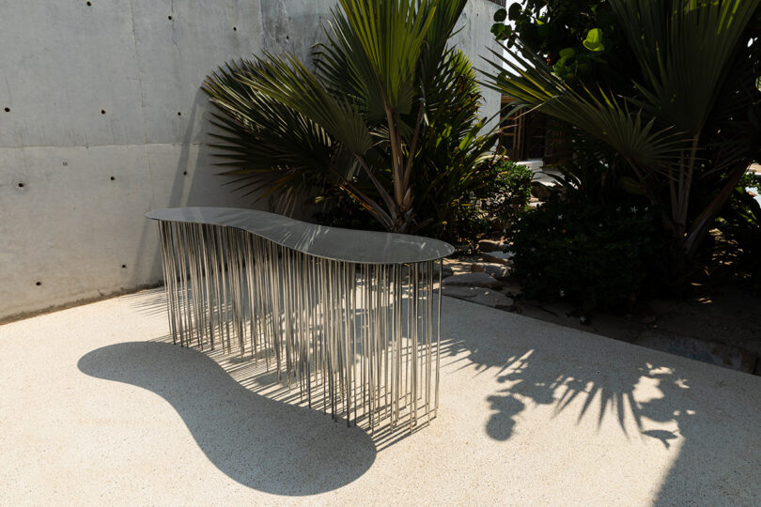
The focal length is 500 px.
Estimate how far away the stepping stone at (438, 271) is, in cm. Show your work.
Endpoints: (419, 275), (453, 270)
Actual size ≈ 29.6 cm
Size in pixels = √((453 - 419)² + (275 - 270)²) = 34 px
Depth = focal length × actual size / size in pixels = 500 × 29.6 / 34 = 435.3 cm
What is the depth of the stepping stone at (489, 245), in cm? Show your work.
Endpoints: (478, 245), (502, 245)
Actual size ≈ 23.8 cm
Size in pixels = 502 - 478 = 24 px
Depth = focal length × actual size / size in pixels = 500 × 23.8 / 24 = 495.8 cm
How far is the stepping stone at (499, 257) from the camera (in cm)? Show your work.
Endpoints: (482, 254), (512, 260)
Actual size ≈ 29.1 cm
Size in pixels = √((512 - 482)² + (260 - 254)²) = 31 px
Depth = focal length × actual size / size in pixels = 500 × 29.1 / 31 = 469.4 cm
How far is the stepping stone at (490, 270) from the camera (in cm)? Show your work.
Endpoints: (471, 264), (509, 275)
Actual size ≈ 33.0 cm
Size in pixels = √((509 - 471)² + (275 - 264)²) = 40 px
Depth = focal length × actual size / size in pixels = 500 × 33.0 / 40 = 412.5 cm
